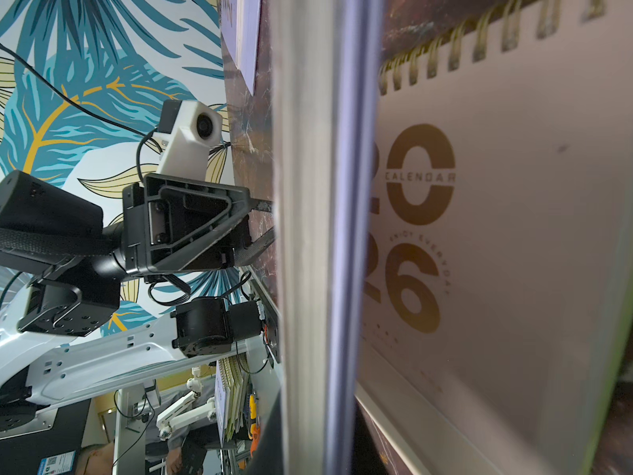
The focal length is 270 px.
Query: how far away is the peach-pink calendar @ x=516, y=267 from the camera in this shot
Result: I'd say 79 mm.
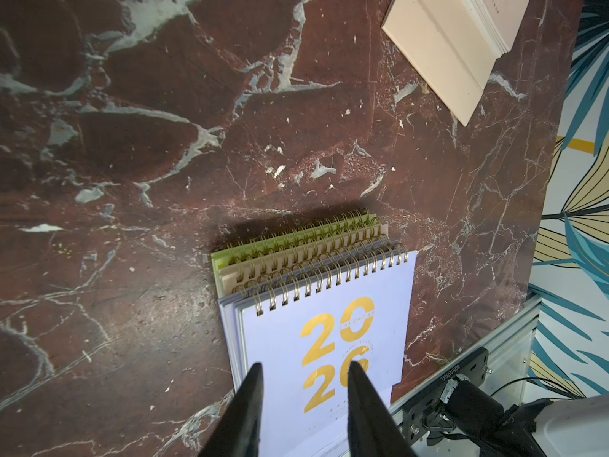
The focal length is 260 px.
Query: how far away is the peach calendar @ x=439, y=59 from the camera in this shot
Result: I'd say 250 mm.
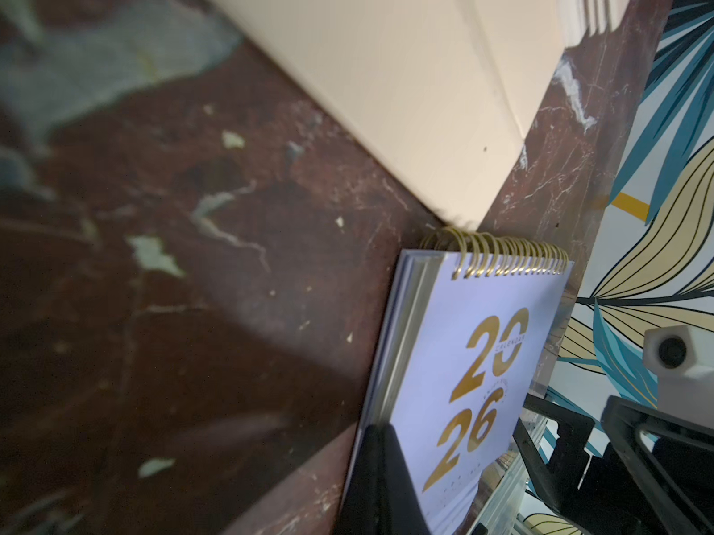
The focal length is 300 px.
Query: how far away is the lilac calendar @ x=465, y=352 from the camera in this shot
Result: I'd say 118 mm.
